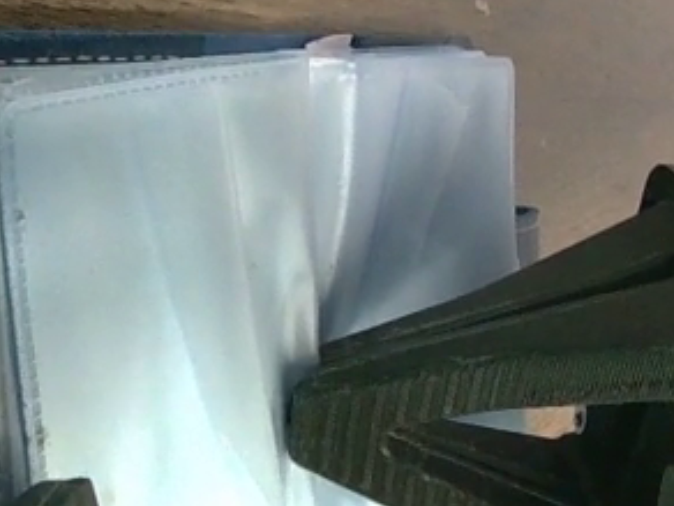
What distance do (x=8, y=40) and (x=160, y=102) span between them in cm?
1.9

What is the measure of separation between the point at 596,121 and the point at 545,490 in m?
0.191

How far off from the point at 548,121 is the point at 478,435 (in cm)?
13.7

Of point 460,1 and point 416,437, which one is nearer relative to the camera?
point 416,437

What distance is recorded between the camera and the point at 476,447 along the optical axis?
0.519ft

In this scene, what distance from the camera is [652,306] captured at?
137mm

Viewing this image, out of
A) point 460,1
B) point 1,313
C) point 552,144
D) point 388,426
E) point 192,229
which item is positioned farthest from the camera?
point 552,144

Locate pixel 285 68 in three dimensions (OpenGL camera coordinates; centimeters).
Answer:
(-0.8, 2.7, -13.3)

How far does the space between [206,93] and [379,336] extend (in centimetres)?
5.1

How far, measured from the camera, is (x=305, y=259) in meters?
0.142

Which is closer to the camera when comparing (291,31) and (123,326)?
(123,326)

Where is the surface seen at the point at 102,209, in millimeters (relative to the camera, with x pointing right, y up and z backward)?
(-27, 5, -106)

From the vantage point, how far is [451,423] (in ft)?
0.526

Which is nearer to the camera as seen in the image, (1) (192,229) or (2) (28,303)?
(2) (28,303)

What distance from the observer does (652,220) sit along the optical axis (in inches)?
6.43

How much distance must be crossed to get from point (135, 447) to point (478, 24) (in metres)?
0.144

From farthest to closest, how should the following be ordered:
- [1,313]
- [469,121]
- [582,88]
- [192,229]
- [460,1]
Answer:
[582,88], [460,1], [469,121], [192,229], [1,313]

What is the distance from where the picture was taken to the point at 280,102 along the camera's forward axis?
133 mm

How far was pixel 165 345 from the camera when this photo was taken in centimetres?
11.6

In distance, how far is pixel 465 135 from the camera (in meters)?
0.177

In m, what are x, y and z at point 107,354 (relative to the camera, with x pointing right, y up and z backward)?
(-0.027, -0.012, -0.108)

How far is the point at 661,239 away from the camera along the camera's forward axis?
157 millimetres
